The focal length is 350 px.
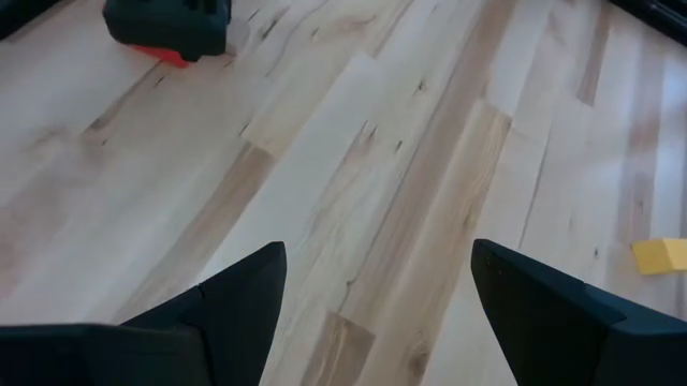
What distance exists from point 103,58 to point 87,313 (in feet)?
0.65

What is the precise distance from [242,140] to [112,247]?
0.12 meters

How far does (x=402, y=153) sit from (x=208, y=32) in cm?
18.7

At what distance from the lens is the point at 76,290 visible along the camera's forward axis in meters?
0.22

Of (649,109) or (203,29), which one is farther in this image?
(649,109)

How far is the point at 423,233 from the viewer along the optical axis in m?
0.29

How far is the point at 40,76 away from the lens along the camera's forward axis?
0.858 ft

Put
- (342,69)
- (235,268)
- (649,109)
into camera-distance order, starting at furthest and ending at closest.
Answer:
1. (649,109)
2. (342,69)
3. (235,268)

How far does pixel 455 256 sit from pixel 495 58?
0.795ft

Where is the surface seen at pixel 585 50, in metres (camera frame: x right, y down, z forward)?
(0.303, -0.186, 0.437)

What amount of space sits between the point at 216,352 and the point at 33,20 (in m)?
0.35

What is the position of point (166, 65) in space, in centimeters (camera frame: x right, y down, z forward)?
(-15.1, -11.0, 29.0)

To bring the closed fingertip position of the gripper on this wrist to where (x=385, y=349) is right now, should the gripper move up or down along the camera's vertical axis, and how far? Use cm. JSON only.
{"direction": "down", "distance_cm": 9.2}

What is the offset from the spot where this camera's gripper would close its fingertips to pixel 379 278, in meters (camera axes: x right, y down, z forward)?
(0.015, 0.044, 0.160)

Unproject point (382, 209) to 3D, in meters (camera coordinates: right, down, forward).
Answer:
(0.030, 0.011, 0.291)

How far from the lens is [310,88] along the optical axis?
0.32 meters

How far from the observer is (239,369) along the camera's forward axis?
0.07 metres

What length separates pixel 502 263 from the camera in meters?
0.09

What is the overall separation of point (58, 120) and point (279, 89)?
0.17 metres

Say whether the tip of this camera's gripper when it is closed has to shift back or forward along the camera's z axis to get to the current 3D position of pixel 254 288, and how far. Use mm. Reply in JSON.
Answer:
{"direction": "back", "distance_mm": 30}

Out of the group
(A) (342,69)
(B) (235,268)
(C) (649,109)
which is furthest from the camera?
(C) (649,109)

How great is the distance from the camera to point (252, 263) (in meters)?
0.09

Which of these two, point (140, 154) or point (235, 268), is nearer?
point (235, 268)

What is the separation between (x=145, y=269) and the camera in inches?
9.17

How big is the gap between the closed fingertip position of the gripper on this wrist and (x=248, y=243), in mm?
168

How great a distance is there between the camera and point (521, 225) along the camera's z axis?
31.9 cm
